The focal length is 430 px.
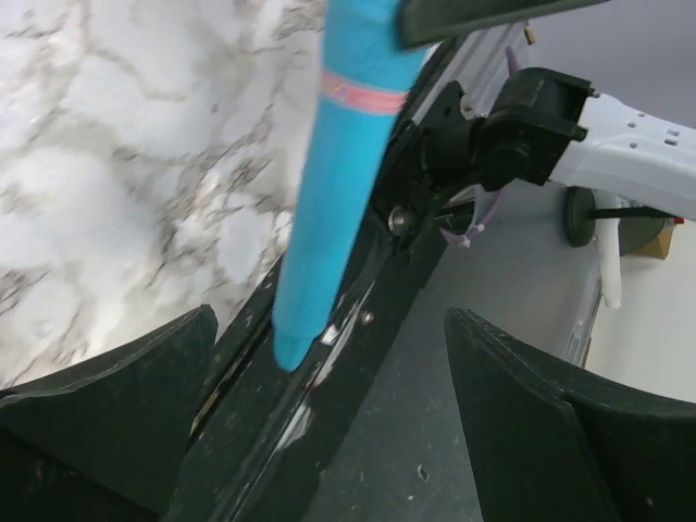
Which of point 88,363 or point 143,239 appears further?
point 143,239

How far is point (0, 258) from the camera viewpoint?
0.697ft

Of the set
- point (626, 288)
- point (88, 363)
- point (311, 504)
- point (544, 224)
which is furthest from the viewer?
point (626, 288)

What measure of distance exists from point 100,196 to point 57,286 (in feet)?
0.181

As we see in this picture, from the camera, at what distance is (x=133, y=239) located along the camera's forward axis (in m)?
0.255

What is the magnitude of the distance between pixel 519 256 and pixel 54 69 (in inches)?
21.48

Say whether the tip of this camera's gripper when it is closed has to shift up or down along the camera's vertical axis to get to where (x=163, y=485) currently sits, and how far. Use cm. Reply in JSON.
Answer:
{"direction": "down", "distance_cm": 3.7}

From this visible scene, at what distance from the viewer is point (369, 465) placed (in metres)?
0.397

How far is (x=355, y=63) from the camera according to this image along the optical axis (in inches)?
6.03

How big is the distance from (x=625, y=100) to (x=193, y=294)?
2.058 feet

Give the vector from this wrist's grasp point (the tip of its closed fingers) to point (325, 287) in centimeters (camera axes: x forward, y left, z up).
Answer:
(7.4, 0.7, 0.8)

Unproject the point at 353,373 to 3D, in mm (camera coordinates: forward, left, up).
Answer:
(381, -3, -96)

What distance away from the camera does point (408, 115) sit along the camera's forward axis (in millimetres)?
427

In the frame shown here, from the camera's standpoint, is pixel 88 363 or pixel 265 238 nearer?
pixel 88 363

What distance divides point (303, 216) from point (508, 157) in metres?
0.216

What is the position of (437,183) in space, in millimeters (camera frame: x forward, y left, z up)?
(423, -86, 82)

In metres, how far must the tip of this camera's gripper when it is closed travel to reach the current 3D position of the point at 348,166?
0.067

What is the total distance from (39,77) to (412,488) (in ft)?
1.511

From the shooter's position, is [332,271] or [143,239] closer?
[332,271]

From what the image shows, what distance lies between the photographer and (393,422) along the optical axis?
419 millimetres

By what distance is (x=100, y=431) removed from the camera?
0.080 m

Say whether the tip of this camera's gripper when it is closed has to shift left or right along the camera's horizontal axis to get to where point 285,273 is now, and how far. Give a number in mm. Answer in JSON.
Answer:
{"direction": "left", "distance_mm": 28}

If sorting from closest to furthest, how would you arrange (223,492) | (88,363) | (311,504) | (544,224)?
(88,363) < (223,492) < (311,504) < (544,224)

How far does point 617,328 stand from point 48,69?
2.667 m

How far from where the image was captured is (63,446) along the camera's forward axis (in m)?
0.070

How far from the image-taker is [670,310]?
7.256 ft

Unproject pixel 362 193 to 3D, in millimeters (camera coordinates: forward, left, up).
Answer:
(191, -5, 33)
